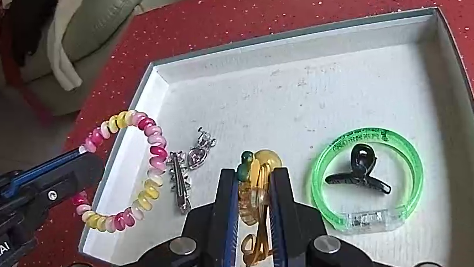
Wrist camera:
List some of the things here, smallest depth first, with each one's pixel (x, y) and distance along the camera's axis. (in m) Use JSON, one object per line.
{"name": "green plastic bracelet", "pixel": [382, 220], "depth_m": 0.189}
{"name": "black hair claw clip", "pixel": [363, 157], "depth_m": 0.209}
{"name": "silver hair clip", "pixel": [181, 163], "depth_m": 0.286}

